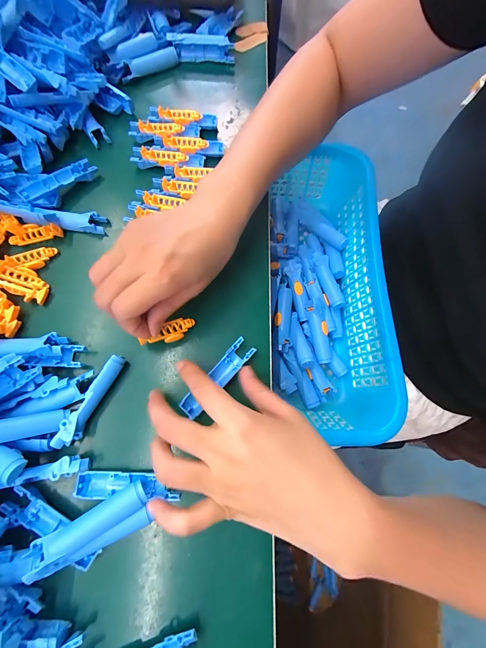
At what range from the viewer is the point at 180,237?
19.0cm

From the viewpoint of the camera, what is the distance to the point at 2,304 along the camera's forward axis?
0.769 ft

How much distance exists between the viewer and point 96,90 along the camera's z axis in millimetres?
296

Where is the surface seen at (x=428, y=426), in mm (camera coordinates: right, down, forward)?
(226, 125, 327)

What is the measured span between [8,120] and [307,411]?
440mm

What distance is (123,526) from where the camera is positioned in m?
0.19

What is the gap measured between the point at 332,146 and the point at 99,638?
1.734 feet

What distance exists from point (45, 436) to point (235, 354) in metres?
0.16

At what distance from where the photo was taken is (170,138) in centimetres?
29.7

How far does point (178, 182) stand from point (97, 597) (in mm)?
364

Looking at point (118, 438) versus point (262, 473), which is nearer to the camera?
point (262, 473)

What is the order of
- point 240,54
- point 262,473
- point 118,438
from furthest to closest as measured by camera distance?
point 240,54
point 118,438
point 262,473

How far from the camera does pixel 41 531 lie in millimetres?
193

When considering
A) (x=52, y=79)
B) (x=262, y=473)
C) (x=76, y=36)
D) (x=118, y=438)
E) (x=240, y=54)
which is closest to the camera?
(x=262, y=473)

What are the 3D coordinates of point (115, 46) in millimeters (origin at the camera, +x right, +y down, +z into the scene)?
(-152, -331, 320)

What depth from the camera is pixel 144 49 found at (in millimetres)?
334

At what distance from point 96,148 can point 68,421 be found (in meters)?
0.29

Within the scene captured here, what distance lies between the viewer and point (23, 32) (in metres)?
0.27

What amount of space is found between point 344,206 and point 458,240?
15.7 cm

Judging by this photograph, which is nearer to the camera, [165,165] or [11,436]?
[11,436]

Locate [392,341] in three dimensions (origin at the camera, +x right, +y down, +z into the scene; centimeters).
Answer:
(15.0, 1.8, 27.1)

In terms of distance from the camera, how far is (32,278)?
248 mm

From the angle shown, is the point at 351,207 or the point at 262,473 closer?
the point at 262,473
